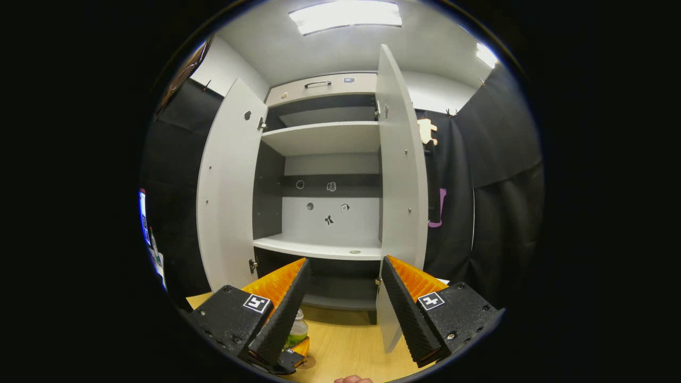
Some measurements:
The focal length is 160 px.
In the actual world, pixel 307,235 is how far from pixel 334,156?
47.1cm

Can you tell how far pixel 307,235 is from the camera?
79.6cm

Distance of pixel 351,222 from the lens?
74.9cm

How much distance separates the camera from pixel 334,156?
76.8cm

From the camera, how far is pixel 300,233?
80.3cm

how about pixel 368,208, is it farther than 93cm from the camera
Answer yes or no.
no

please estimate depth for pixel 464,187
82.5cm

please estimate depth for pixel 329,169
77.4cm

